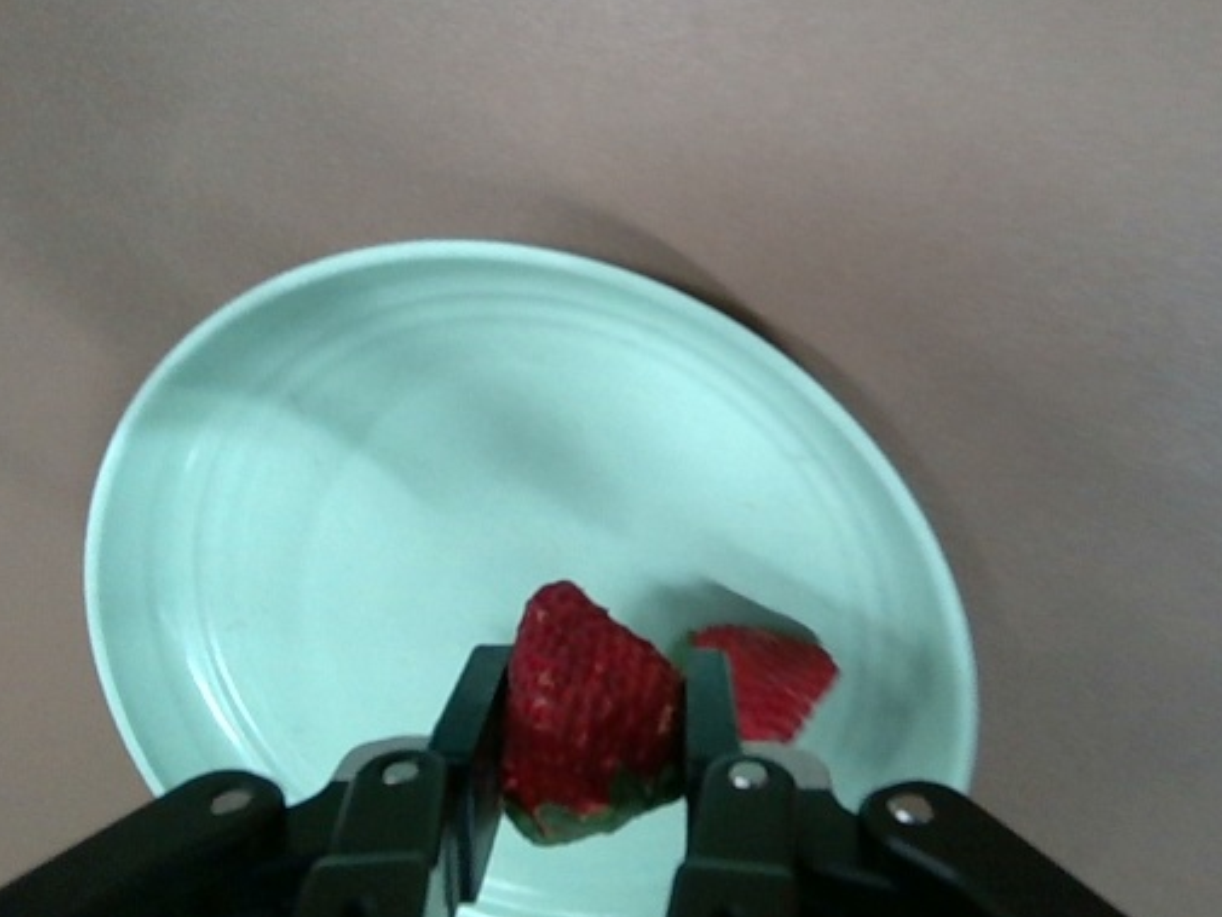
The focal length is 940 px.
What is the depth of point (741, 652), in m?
0.20
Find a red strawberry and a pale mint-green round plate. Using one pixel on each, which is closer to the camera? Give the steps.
Red strawberry: pixel (591, 712), depth ≈ 13.5 cm
Pale mint-green round plate: pixel (410, 434), depth ≈ 21.4 cm
Depths: 13.5 < 21.4
Closer: red strawberry
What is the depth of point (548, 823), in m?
0.14
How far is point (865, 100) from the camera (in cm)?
17.9
